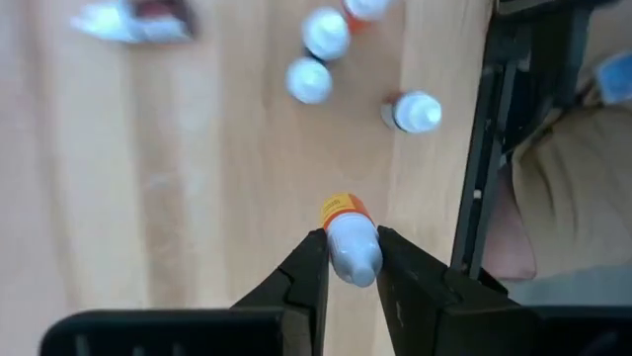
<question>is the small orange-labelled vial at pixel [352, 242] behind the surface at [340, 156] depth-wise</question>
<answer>no</answer>
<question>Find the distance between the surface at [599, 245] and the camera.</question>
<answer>approx. 45.2 cm</answer>
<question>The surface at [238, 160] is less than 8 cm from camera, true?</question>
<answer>no</answer>
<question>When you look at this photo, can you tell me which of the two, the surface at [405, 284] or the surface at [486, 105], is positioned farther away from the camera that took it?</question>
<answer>the surface at [486, 105]</answer>
